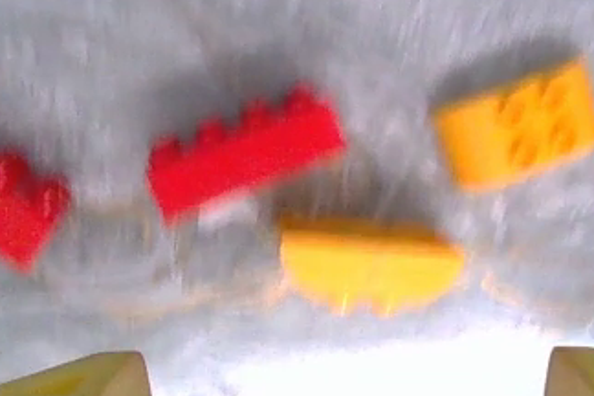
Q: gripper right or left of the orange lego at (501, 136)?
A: Left
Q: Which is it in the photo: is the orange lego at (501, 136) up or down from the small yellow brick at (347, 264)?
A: Up
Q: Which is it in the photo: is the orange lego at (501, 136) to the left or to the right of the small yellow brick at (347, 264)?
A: Right
